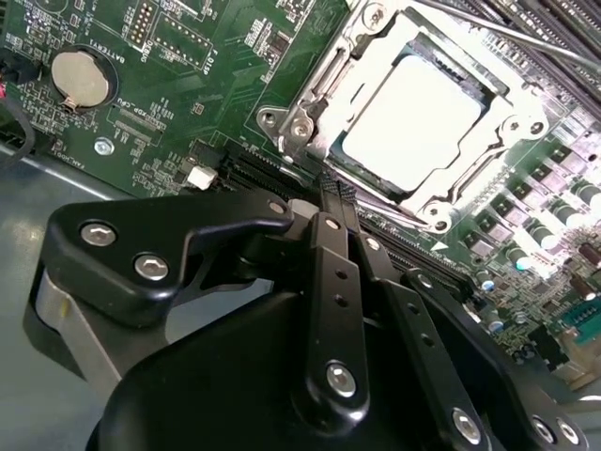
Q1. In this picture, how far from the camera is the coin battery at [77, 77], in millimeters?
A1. Depth: 134 millimeters.

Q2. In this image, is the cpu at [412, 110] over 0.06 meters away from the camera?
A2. yes

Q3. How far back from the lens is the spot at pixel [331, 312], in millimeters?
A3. I'd say 77 millimeters.

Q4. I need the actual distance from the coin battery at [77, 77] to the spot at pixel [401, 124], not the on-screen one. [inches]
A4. Close to 4.8 inches.

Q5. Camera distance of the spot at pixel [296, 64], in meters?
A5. Approximately 0.138 meters.

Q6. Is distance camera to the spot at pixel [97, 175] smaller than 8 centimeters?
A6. no

